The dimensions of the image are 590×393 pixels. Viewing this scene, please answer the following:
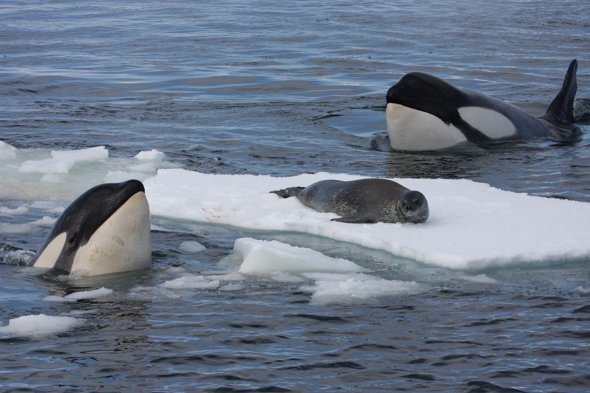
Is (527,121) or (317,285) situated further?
(527,121)

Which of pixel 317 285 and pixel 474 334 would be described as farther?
pixel 317 285

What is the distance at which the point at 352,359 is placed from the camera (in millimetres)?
10148

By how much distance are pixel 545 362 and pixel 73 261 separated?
4.95 m

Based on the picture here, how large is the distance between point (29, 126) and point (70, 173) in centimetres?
708

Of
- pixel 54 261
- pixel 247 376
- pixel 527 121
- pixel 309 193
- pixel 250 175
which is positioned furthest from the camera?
pixel 527 121

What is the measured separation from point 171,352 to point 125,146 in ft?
49.6

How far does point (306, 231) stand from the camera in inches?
633

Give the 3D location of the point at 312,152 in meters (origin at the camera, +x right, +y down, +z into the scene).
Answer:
(0.26, -0.66, 24.56)

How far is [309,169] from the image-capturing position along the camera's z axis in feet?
73.4

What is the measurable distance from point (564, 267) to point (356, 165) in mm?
9263

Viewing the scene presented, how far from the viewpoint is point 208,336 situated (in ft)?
35.9

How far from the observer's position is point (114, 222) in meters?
13.4

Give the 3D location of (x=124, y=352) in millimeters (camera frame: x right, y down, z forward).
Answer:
(-1070, 981, 10375)

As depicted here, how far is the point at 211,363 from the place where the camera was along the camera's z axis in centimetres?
1012

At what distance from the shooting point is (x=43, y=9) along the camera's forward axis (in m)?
67.5

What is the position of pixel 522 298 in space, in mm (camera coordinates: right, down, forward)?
(1685, 758, 12250)

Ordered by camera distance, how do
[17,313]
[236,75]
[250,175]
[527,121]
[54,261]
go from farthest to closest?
[236,75], [527,121], [250,175], [54,261], [17,313]

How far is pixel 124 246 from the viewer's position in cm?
1359

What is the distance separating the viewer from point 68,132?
27375 mm

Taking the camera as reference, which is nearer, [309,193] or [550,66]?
[309,193]

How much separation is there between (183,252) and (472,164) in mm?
8539

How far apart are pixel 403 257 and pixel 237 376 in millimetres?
4822
